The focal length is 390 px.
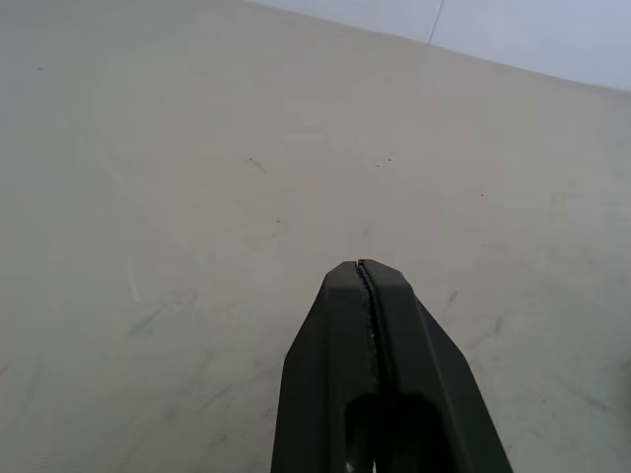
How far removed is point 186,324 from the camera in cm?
14.0

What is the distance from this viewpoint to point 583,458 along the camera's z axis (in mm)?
129

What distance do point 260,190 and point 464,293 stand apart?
0.115m

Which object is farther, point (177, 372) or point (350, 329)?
point (177, 372)

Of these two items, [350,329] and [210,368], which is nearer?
[350,329]

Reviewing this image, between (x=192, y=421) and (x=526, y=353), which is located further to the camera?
(x=526, y=353)

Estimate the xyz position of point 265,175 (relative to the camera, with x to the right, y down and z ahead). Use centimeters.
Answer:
(-2.8, -3.5, 22.2)

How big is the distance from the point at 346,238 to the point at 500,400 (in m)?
0.095

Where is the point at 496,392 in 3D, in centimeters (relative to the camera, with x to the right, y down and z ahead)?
(6.7, 5.7, 14.3)

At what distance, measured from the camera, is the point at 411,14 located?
0.527 m

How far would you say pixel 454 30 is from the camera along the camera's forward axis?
527mm

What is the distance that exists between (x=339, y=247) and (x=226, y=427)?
9.6 centimetres

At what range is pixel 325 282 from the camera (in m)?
0.078

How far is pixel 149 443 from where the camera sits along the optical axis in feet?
0.356

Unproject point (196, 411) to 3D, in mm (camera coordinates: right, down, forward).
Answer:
(-36, 53, 118)

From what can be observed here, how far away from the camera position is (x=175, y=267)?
16.0cm

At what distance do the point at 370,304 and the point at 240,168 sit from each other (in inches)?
6.67

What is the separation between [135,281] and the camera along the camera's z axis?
151mm

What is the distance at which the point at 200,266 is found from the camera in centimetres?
16.2

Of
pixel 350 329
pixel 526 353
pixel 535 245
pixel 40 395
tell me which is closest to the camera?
pixel 350 329

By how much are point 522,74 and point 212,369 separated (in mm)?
571

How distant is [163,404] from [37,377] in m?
0.038

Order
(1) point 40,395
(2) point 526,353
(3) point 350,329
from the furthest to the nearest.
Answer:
(2) point 526,353 > (1) point 40,395 > (3) point 350,329
